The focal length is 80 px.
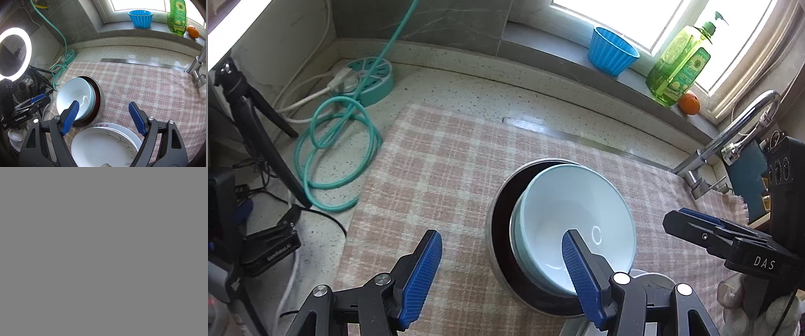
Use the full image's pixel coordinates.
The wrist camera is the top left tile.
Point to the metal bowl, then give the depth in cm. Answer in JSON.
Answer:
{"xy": [100, 100], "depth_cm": 16.8}

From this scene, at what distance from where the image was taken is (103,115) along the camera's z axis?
0.219m

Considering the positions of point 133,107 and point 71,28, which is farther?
point 71,28

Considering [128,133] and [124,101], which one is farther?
[124,101]

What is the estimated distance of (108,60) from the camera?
13.76 inches

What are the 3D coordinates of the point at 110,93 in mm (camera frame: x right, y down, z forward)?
(22, 38, 243)

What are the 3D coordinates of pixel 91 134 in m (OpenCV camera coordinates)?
(-0.029, 0.134, 0.164)

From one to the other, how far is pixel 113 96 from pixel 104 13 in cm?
43.8

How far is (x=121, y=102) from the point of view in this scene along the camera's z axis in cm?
21.7

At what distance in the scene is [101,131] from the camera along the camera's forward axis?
0.520 feet

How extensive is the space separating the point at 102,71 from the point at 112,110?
14.8cm

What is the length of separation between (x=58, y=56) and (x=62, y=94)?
1.519 ft

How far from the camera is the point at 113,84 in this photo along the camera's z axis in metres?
0.254

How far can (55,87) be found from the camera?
1.358ft

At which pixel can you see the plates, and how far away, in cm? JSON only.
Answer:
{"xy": [103, 145], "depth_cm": 16.0}

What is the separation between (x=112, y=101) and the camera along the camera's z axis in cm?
22.8

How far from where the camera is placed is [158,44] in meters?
0.261

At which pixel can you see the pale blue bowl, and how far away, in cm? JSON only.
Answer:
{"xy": [72, 93], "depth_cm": 20.7}

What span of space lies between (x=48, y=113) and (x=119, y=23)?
0.637 m

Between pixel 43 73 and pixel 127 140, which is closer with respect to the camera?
pixel 127 140
